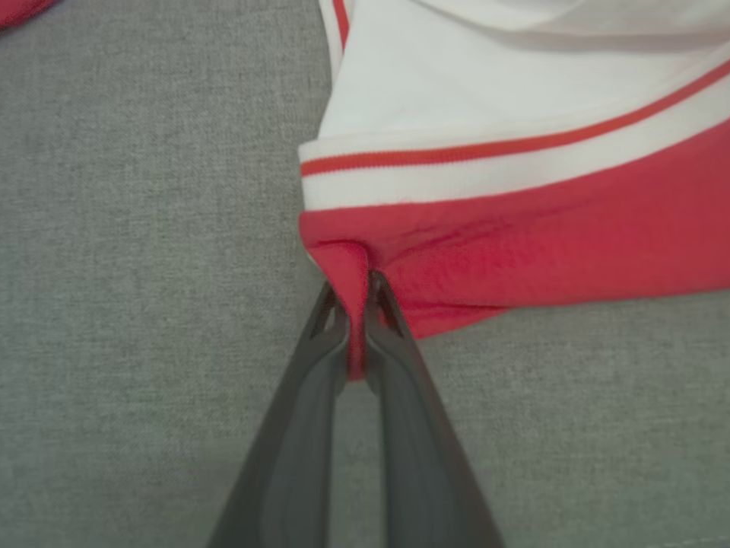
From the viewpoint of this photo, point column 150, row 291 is 11.1 centimetres away.
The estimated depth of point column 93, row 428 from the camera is 11.0 centimetres.
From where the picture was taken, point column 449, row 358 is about 11.2 centimetres away.
